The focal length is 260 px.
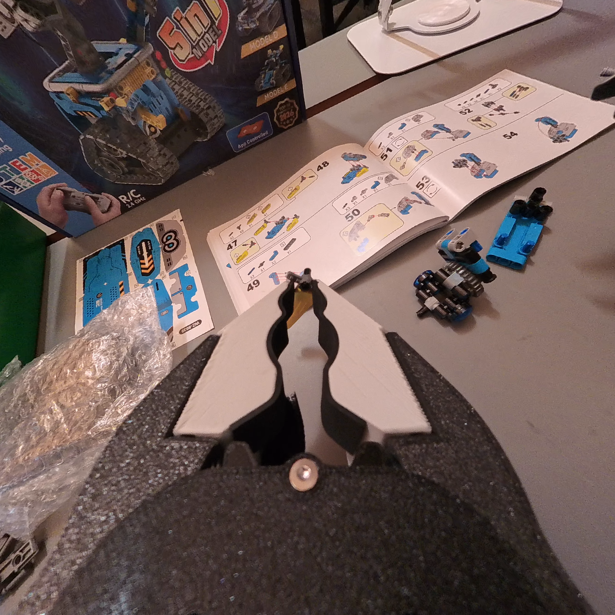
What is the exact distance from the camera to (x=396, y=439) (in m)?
0.062

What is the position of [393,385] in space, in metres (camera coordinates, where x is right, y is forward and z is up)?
(0.025, 0.075, -0.023)

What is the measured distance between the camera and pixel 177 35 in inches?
8.31

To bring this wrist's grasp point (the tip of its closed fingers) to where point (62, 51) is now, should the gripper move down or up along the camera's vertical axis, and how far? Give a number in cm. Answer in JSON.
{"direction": "up", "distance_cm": 17.7}

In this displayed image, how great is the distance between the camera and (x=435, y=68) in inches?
12.13

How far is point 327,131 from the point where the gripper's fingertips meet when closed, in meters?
0.241

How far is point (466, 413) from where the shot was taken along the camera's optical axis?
0.222 feet

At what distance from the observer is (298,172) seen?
0.253m

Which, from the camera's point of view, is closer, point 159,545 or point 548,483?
point 159,545

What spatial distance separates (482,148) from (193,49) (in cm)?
26.4

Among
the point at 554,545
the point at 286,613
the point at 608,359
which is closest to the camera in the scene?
the point at 286,613

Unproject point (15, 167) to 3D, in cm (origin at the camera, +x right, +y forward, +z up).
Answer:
(-26.7, 23.6, 12.8)

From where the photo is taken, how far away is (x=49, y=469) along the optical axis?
15.4 cm

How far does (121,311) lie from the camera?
19.3cm

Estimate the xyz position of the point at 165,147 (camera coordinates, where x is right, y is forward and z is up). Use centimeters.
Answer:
(-15.1, 27.5, 17.0)

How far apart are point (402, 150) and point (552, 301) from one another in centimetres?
17.5

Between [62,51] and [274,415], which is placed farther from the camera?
[62,51]

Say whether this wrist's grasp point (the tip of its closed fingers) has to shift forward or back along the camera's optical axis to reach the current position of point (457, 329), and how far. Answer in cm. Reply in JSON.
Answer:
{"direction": "forward", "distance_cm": 2.2}

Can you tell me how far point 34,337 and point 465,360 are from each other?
376 mm

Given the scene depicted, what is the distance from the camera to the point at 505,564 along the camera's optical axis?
41 millimetres

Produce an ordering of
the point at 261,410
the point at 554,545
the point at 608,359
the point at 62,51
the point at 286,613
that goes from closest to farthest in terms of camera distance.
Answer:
1. the point at 286,613
2. the point at 261,410
3. the point at 554,545
4. the point at 608,359
5. the point at 62,51

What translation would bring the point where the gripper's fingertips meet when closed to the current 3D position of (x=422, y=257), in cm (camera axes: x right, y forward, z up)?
(9.1, 5.1, 2.5)

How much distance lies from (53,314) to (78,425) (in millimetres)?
176

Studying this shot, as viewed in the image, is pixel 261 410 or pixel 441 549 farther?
pixel 261 410

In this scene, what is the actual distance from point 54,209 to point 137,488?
1.172ft

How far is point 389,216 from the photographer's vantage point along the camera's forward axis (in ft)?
0.659

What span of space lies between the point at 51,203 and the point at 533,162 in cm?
46.0
